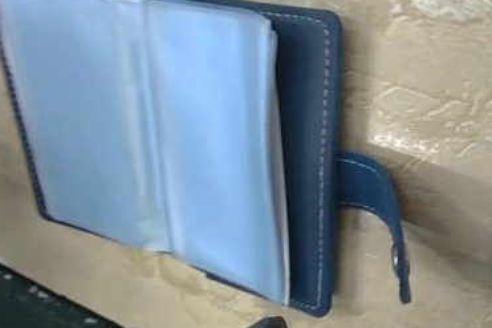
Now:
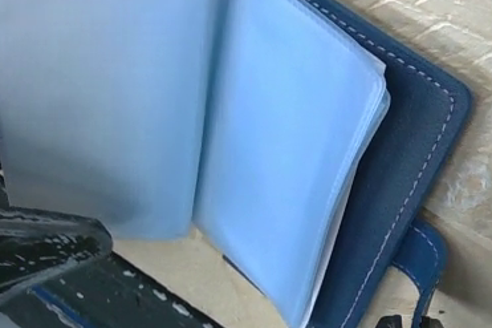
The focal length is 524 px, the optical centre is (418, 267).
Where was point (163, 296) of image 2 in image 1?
out of view
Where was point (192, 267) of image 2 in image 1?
[153, 305]
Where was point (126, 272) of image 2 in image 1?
[88, 320]
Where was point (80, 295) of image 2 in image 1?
out of view
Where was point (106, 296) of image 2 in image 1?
out of view
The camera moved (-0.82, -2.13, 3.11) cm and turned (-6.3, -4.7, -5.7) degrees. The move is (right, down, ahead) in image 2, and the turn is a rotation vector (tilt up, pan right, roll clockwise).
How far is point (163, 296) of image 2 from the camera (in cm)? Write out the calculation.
Match in image 1: out of view, so can't triangulate
Estimated depth ≈ 24.0 cm
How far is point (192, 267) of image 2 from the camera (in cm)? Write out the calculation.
Match in image 1: (153, 305)
Lens distortion: small
With the camera's turn undone = (153, 305) rotated by (6.3, 4.7, 5.7) degrees = (205, 224)
Disparity in y = 224 − 267 = -43 px
Pixels from centre = 224 − 267 = -43 px
Depth = (focal length × move down − pixels from centre × move ahead) ÷ disparity = (524 × (-2.13) − (-43) × 3.11) ÷ (-43) = (-1116.12 − (-133.73)) ÷ (-43) = -982.39 ÷ (-43) = 22.8 cm
